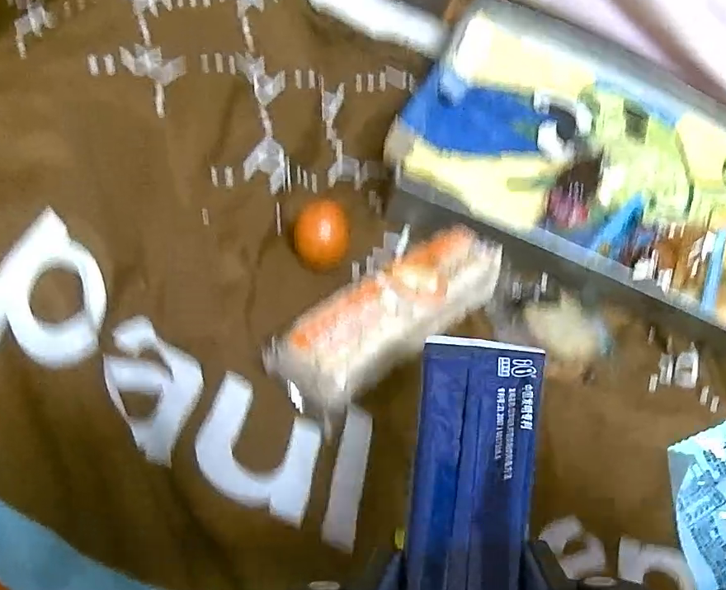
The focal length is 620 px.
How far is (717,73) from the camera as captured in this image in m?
0.467

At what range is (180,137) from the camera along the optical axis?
1.005 ft

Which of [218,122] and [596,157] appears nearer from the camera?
[218,122]

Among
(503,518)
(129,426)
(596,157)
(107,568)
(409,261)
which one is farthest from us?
(596,157)

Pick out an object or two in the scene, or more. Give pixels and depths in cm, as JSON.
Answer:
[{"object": "orange-and-white snack bar", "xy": [391, 317], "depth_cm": 27.0}, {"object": "brown printed cloth", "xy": [44, 185], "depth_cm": 23.1}, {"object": "dark blue packet", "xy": [473, 465], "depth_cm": 14.3}, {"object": "small orange ball", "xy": [321, 234], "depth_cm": 31.8}, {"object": "colourful tray", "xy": [622, 185], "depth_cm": 42.0}]

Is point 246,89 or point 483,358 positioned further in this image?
point 246,89

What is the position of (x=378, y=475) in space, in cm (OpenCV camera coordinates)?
(0.6, 7.4, 24.5)

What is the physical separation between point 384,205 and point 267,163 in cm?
7.2

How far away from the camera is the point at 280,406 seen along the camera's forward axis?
25.0 cm

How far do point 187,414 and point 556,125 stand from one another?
0.353 meters

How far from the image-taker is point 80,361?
0.686ft

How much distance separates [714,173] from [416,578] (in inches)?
18.77

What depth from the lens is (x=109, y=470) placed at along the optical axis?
0.638 ft

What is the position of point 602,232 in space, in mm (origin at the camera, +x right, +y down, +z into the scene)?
(152, -44, 374)

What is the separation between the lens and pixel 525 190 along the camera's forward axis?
1.295 feet

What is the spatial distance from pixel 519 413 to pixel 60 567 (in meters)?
0.149

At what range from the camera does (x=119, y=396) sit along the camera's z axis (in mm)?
216

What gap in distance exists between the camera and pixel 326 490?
0.226 metres
